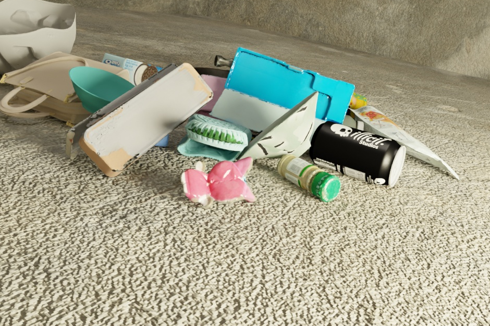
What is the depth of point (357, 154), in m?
0.766
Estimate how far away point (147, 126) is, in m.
0.670
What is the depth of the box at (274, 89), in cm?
93.1
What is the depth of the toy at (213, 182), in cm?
63.6
